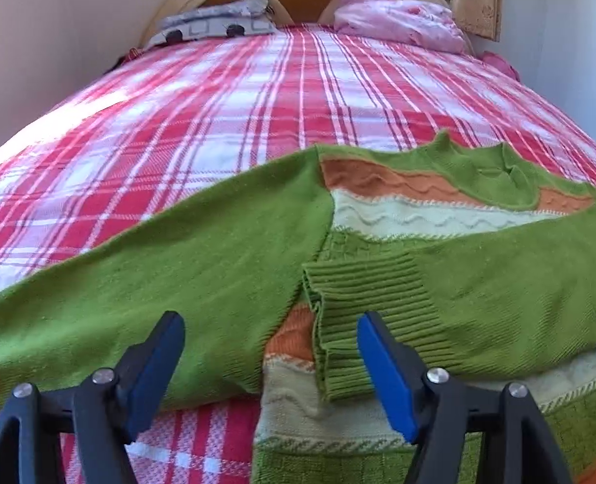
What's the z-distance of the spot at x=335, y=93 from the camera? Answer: roughly 0.399 m
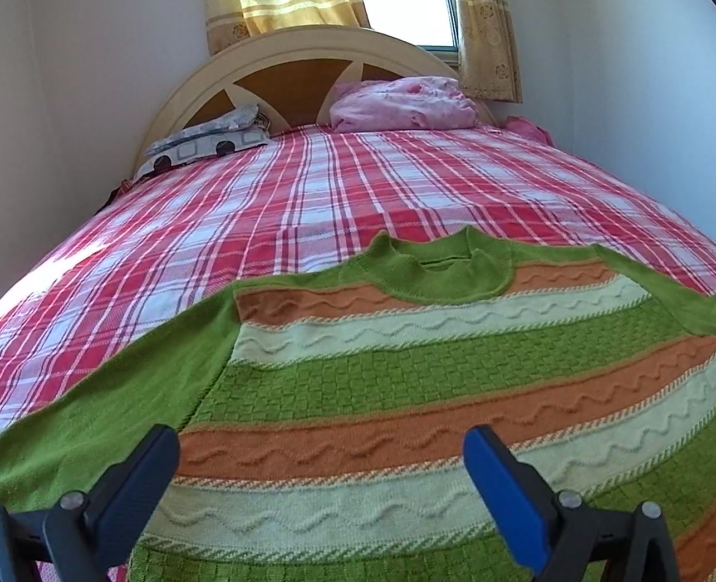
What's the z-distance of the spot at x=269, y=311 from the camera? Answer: roughly 0.257 m
